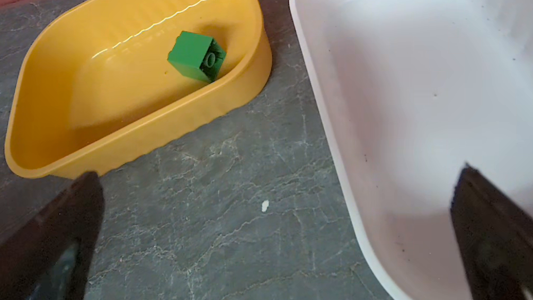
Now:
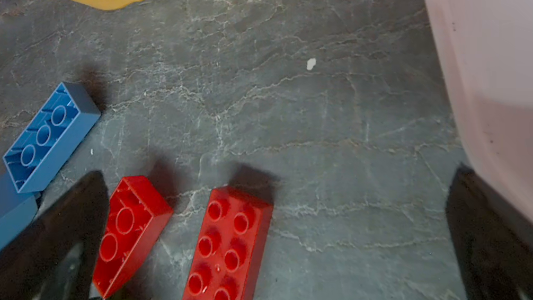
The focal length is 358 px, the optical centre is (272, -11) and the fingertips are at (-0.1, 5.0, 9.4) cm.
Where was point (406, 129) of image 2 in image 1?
[343, 252]
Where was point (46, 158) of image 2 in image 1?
out of view
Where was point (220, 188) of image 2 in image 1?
out of view
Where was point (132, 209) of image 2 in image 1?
out of view
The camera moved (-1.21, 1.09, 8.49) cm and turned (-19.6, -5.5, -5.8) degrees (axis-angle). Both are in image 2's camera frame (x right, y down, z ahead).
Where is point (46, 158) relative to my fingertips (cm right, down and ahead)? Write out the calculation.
Match in image 1: out of view, so can't triangulate
Depth by eye ~ 24.6 cm
Right of the camera ~ -15.6 cm
Down from the camera ~ 10.9 cm
From the fingertips = (right, down, depth) - fingertips = (-15.6, 10.9, 24.6) - (-0.1, 5.0, 9.4) = (-15.5, 5.9, 15.2) cm
Between the fingers? no
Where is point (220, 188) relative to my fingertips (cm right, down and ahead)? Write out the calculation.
Match in image 1: out of view, so can't triangulate
Depth by eye ~ 20.8 cm
Right of the camera ~ -3.0 cm
Down from the camera ~ 10.8 cm
From the fingertips = (right, down, depth) - fingertips = (-3.0, 10.8, 20.8) - (-0.1, 5.0, 9.4) = (-2.9, 5.8, 11.4) cm
Between the fingers? no
